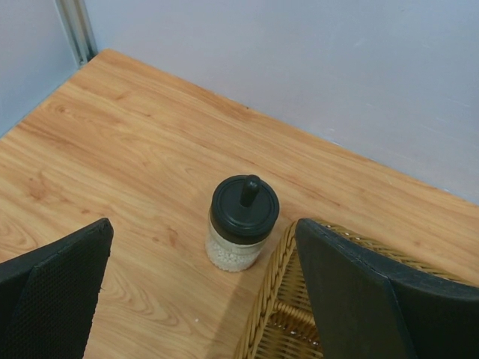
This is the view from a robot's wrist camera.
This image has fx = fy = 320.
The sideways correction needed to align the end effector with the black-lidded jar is 34 millimeters right.
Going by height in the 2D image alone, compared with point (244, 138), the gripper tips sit lower.
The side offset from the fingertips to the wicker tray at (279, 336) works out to 77 millimeters right.
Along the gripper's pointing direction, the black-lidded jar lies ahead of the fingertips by 87 millimeters.
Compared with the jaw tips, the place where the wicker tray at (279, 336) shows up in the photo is lower.
